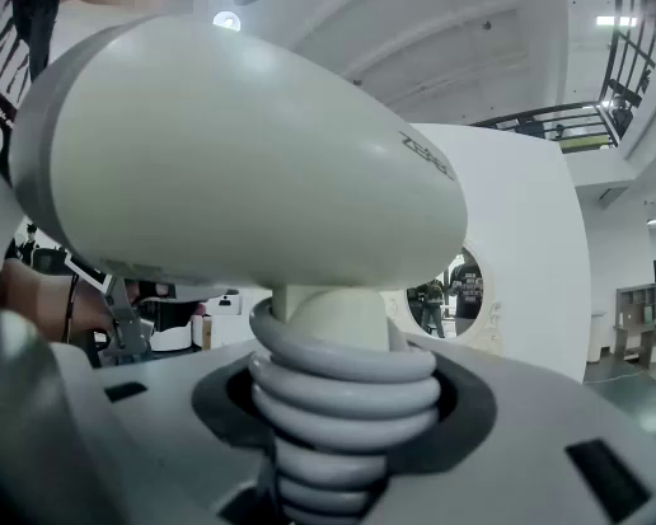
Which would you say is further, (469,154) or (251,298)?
(251,298)

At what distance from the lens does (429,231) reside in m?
0.076

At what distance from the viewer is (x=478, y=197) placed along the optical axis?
0.897 meters

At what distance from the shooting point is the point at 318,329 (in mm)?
70

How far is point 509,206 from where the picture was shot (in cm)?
77.6

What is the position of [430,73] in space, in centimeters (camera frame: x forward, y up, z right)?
(299.3, 459.4, 246.2)

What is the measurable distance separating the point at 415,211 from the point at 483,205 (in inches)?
47.79

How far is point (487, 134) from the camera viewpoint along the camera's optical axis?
86.6 centimetres

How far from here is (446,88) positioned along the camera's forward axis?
3.236 meters

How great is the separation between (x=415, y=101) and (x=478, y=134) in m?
4.935

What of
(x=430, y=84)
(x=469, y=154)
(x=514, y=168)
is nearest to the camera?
(x=514, y=168)

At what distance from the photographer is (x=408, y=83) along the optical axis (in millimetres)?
3473

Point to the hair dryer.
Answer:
(242, 158)

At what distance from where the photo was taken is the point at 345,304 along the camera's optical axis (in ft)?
0.242

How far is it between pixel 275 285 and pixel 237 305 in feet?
8.973

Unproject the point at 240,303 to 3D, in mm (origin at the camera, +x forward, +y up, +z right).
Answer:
(2370, -532, -1111)

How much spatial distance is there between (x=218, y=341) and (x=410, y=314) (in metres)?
1.848

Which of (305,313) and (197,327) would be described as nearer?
(305,313)
